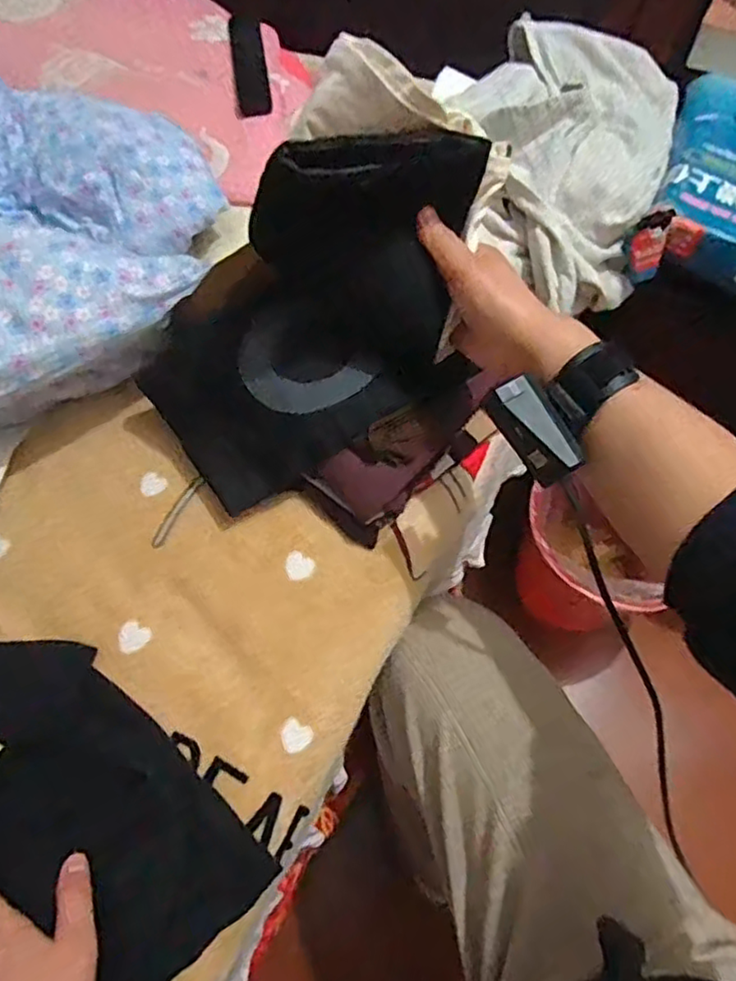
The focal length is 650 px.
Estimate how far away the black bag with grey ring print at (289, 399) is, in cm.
51.3
